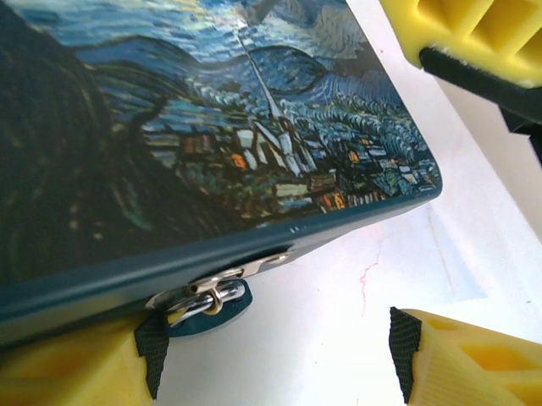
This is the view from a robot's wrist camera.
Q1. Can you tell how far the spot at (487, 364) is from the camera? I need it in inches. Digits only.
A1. 2.8

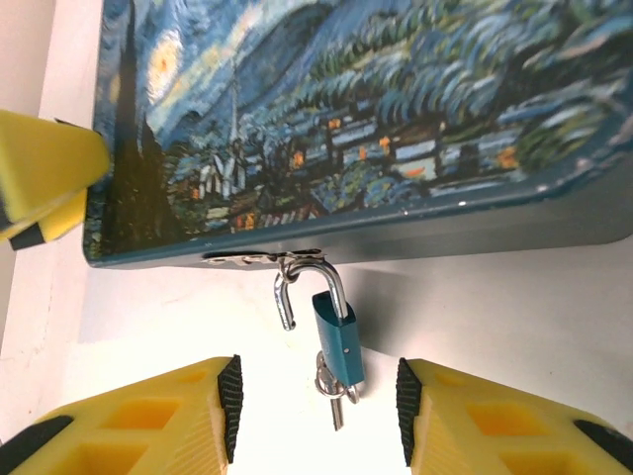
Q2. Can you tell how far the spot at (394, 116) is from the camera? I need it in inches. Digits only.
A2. 2.6

